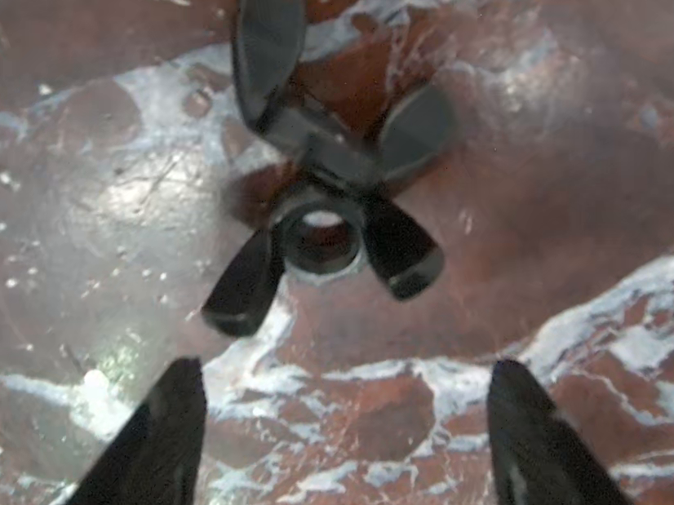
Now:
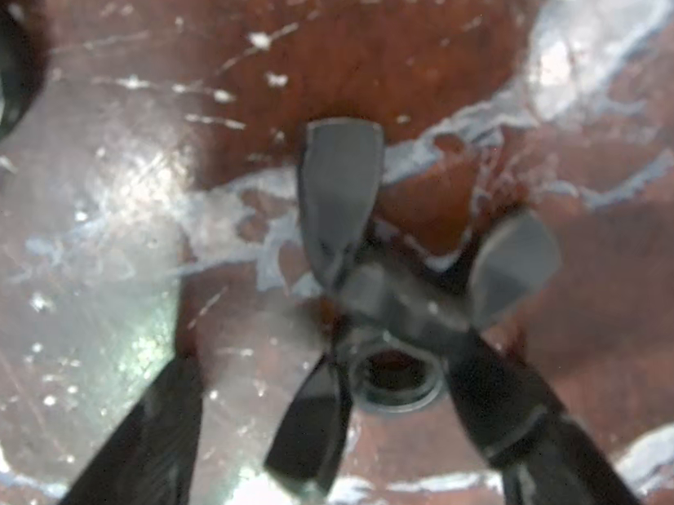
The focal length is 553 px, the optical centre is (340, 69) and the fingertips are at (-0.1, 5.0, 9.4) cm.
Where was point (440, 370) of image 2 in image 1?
[359, 230]
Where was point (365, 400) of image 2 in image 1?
[295, 266]
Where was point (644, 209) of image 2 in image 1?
[532, 89]
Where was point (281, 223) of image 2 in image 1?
[222, 97]
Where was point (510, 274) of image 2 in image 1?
[415, 135]
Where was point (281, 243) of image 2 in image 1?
[223, 118]
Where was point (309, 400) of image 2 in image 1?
[243, 256]
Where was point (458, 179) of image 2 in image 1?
[374, 57]
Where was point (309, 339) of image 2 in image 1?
[247, 217]
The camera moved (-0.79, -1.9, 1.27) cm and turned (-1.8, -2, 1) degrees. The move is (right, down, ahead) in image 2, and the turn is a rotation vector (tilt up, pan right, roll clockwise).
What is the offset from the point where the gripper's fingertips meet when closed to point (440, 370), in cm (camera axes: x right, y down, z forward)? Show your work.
Same point in image 1: (359, 230)
Lens distortion: small
Without the rotation = (359, 230) rotated by (1.8, 2, -1) degrees = (381, 211)
Parallax in y = 211 - 370 = -159 px
Pixels from centre = 211 - 69 = 142 px
Depth = (focal length * move down - pixels from centre * move ahead) / parallax = (553 * (-1.9) - 142 * 1.27) / (-159) = (-1050.7 - 180.34) / (-159) = -1231.04 / (-159) = 7.7 cm
Right of the camera: about 1.4 cm
Down from the camera: about 3.9 cm
From the fingertips = (right, down, depth) - fingertips = (1.4, 3.9, 7.7) - (-0.1, 5.0, 9.4) = (1.5, -1.1, -1.7) cm
Between the fingers? maybe
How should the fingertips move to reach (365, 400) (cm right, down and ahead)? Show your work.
Same point in image 1: (295, 266)
Lens distortion: small
Without the rotation = (295, 266) rotated by (1.8, 2, -1) degrees = (318, 247)
Parallax in y = 247 - 400 = -153 px
Pixels from centre = 247 - 69 = 178 px
Depth = (focal length * move down - pixels from centre * move ahead) / parallax = (553 * (-1.9) - 178 * 1.27) / (-153) = (-1050.7 - 226.06) / (-153) = -1276.76 / (-153) = 8.3 cm
Right of the camera: about 0.4 cm
Down from the camera: about 4.7 cm
From the fingertips = (right, down, depth) - fingertips = (0.4, 4.7, 8.3) - (-0.1, 5.0, 9.4) = (0.5, -0.3, -1.1) cm
Between the fingers? yes
